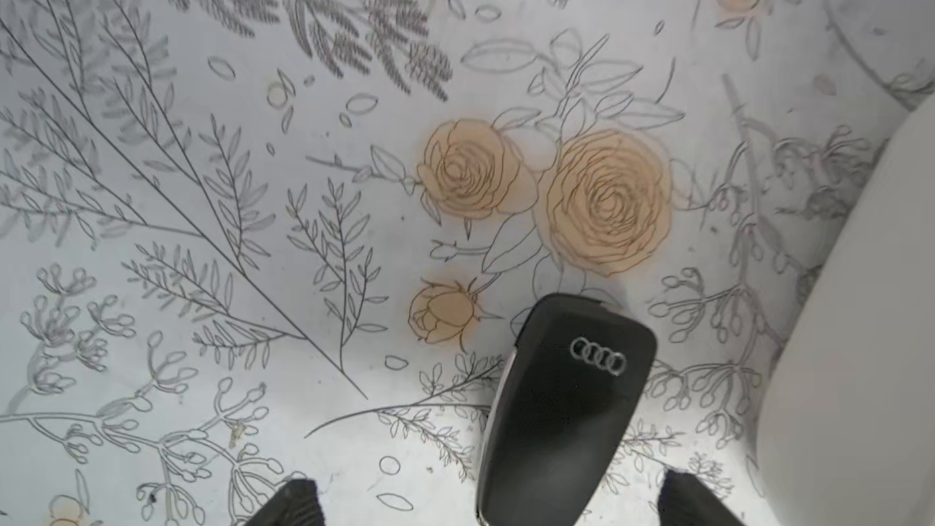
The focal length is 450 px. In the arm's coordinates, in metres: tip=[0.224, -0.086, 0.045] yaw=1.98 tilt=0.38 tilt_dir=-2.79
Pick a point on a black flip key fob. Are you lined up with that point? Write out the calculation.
Black flip key fob: at (574, 377)
Going straight down, the gripper lands at: (480, 433)
Gap right in the picture ≈ 0.023 m
Gap up in the picture ≈ 0.016 m
Picture right, in the arm's axes = (cos(yaw), sin(yaw)) = (cos(1.98), sin(1.98)) = (-0.398, 0.917)
Picture up, in the arm's axes = (-sin(yaw), cos(yaw)) = (-0.917, -0.398)
Move = gap right × picture right + gap up × picture up = 0.023 × (-0.398, 0.917) + 0.016 × (-0.917, -0.398) = (-0.024, 0.015) m
Goal = tip + move = (0.224, -0.086) + (-0.024, 0.015) = (0.200, -0.071) m
Distance to move = √((-0.024)² + 0.015²) = 0.028 m
Lined up (within 0.02 m)? 0.028 ≥ 0.02, so no
